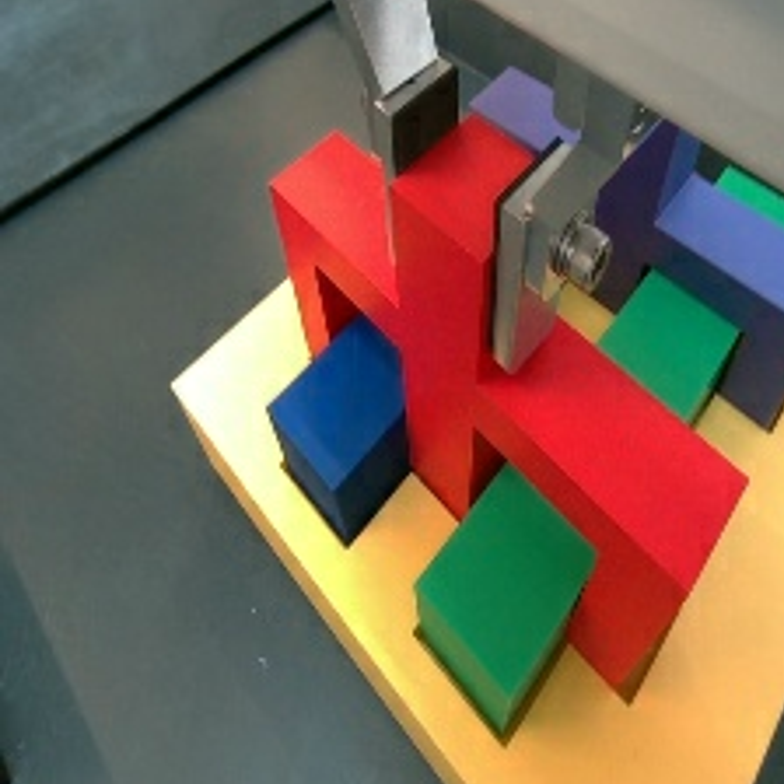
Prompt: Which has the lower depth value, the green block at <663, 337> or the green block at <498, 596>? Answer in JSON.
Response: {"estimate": "green block at <498, 596>"}

